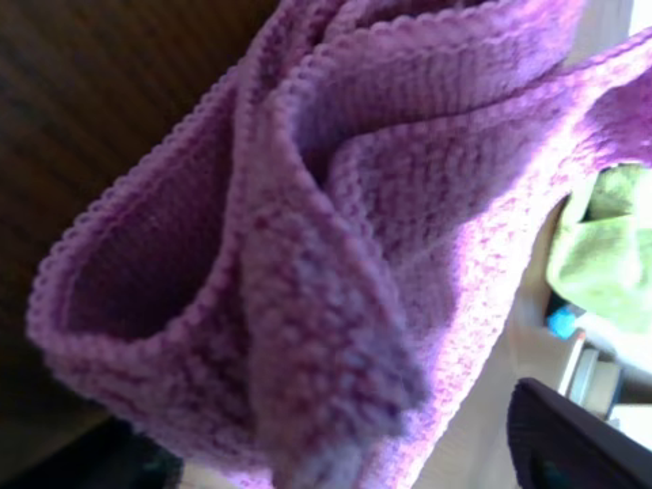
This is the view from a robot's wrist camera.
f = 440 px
Query: From where the camera sits, does the spot at pixel (539, 453) lie nearer than the spot at pixel (169, 347)? Write 1 for yes and 0 for no.
Result: 0
Query: What depth does the camera see the spot at pixel (526, 429) at (meters)?
Result: 0.086 metres
Query: Please verify whether the lens is less than 0.042 metres from the spot at pixel (15, 112). Write 1 for yes and 0 for no.
Result: 0
Query: Tell me how far it is between the spot at pixel (544, 79) and the spot at pixel (539, 453). Measure in meters.
Result: 0.067 metres
